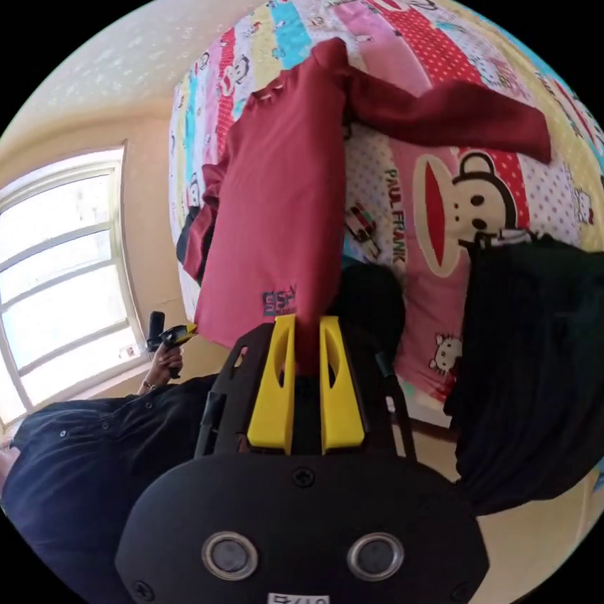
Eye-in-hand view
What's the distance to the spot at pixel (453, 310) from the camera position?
~0.266m
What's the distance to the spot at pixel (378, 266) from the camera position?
~0.335m
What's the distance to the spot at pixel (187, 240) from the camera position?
~0.737m
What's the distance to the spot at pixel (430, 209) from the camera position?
~0.255m
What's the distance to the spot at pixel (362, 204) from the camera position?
~0.333m
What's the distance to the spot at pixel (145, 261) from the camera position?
~1.152m
